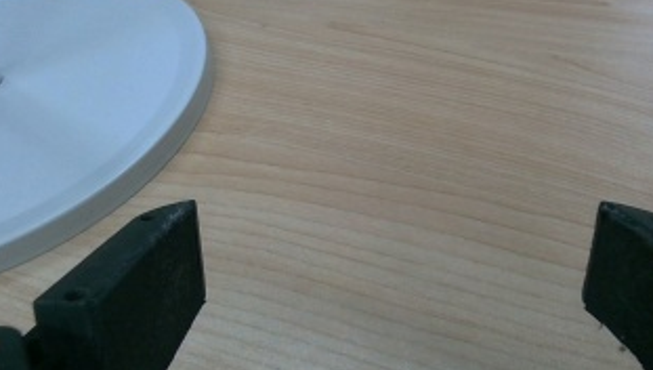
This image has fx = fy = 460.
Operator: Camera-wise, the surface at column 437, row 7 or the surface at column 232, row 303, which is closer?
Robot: The surface at column 232, row 303.
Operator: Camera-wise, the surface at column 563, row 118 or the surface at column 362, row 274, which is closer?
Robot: The surface at column 362, row 274.
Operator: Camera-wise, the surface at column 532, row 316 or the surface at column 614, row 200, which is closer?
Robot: The surface at column 532, row 316.
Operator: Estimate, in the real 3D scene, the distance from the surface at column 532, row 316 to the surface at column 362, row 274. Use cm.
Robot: Around 5.4 centimeters.
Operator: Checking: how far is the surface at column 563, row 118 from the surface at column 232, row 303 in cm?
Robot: Around 15.1 centimeters.
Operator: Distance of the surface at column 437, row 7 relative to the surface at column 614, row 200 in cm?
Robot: Around 14.5 centimeters.
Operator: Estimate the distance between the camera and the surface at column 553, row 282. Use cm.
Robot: Around 14.1 centimeters.
